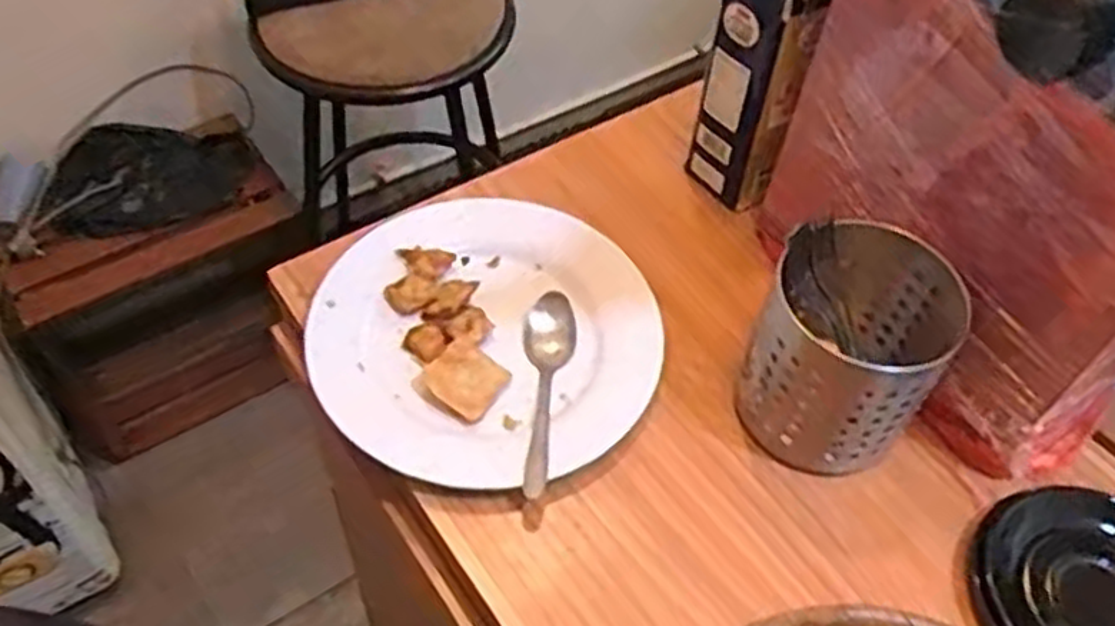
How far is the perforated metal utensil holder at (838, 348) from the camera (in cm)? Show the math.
Endpoints: (900, 227), (807, 472)
Physical size ~ 17.4 cm
Apparent size = sqrt((900 - 807)**2 + (472 - 227)**2) = 262 px
Focal length ~ 930 px
Distance = focal length * physical size / apparent size = 930 * 17.4 / 262 = 61.8 cm
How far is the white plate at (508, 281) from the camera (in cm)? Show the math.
Endpoints: (304, 343), (664, 343)
Physical size ~ 26.8 cm
Apparent size = 664 - 304 = 360 px
Distance = focal length * physical size / apparent size = 930 * 26.8 / 360 = 69.2 cm
